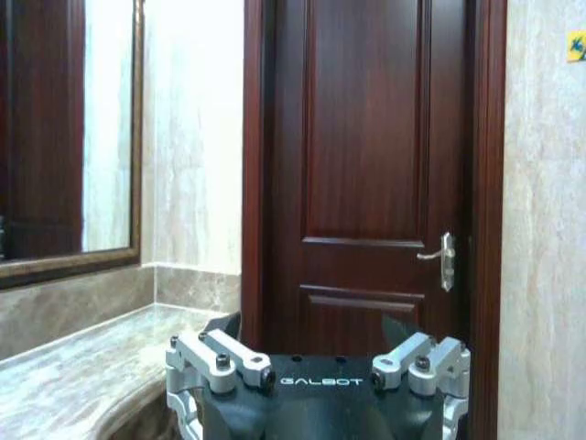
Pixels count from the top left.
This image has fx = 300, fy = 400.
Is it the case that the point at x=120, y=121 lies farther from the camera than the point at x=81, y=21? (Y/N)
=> Y
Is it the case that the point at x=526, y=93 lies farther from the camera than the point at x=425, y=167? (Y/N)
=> N
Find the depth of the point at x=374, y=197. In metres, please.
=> 1.004 m, roughly.
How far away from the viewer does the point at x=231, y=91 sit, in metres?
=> It's about 1.048 m away.
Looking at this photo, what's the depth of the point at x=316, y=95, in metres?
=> Around 1.050 m.
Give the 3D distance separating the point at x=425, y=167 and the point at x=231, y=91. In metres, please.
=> Close to 0.682 m.
